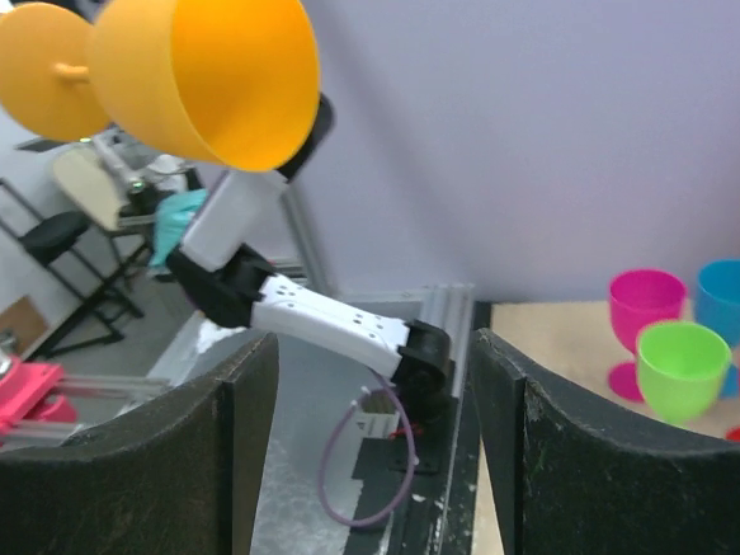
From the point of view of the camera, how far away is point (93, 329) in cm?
290.0

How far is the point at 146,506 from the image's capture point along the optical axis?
0.212 ft

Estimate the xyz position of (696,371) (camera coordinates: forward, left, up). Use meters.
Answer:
(0.515, -0.344, -0.099)

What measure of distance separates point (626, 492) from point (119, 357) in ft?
9.50

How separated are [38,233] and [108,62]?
2.80m

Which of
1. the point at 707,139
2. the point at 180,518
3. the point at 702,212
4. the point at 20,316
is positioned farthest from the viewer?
the point at 20,316

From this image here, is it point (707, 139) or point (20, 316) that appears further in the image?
point (20, 316)

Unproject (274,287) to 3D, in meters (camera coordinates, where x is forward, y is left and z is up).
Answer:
(0.639, 0.121, -0.013)

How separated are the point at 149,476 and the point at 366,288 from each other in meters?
0.93

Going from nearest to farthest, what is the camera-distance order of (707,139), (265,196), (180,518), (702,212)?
1. (180,518)
2. (265,196)
3. (707,139)
4. (702,212)

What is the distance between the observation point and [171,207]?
55.32 inches

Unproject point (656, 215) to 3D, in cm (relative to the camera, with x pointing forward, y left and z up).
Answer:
(75.4, -44.0, 9.5)

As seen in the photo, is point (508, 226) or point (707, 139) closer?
point (707, 139)

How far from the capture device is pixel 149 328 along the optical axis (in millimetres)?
2760

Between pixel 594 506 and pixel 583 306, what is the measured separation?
830 mm

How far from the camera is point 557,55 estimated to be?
2.151 ft

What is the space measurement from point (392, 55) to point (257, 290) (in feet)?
1.26

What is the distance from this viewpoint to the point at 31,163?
9.159ft

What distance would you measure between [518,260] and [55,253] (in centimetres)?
240.5

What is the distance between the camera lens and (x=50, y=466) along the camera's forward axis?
0.05 metres

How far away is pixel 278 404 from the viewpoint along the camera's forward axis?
809 mm

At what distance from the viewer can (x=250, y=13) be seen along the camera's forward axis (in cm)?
21.3

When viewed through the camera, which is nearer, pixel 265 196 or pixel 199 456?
pixel 199 456
